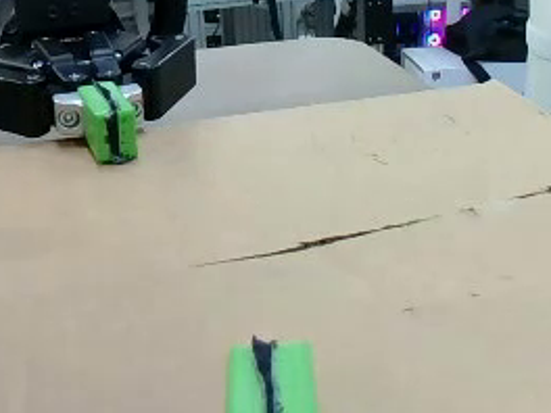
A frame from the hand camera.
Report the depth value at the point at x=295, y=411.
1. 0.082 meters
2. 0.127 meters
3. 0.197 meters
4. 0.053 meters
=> 2. 0.127 meters
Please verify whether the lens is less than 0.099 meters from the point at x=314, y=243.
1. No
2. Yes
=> 1. No
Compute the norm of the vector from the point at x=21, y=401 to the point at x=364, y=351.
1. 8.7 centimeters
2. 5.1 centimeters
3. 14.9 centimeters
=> 1. 8.7 centimeters
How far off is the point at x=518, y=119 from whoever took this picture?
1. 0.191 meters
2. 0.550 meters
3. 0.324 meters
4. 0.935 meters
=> 3. 0.324 meters
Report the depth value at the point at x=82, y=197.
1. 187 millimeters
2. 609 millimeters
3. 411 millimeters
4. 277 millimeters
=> 4. 277 millimeters
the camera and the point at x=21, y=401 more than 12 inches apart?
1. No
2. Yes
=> 1. No
